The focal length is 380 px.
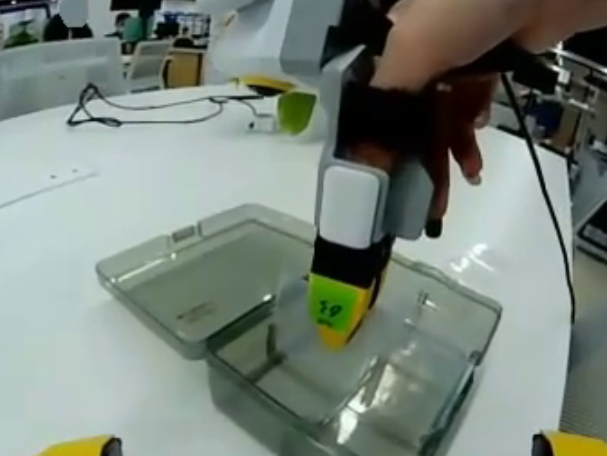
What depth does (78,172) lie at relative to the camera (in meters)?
0.456

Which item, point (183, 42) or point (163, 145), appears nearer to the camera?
point (163, 145)

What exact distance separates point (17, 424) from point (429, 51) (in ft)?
0.856

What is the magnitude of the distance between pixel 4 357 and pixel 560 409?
38.8 centimetres

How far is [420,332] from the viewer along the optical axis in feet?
0.874

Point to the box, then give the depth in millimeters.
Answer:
(450, 315), 251 millimeters

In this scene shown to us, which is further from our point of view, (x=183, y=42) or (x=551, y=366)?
(x=183, y=42)

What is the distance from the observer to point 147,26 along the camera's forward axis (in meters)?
3.245

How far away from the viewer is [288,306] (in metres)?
0.225

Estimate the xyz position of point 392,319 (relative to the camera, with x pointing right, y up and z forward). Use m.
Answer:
(0.067, -0.068, 0.276)

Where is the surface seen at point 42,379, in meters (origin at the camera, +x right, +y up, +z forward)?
(-0.160, -0.085, 0.177)

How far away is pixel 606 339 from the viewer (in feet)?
0.823

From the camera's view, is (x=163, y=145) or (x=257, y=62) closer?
(x=257, y=62)

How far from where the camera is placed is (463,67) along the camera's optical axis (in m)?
0.137

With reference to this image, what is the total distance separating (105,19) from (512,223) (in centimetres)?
504.8

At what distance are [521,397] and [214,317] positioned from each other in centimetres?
21.5

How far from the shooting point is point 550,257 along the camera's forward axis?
431 mm

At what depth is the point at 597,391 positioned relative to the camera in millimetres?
219
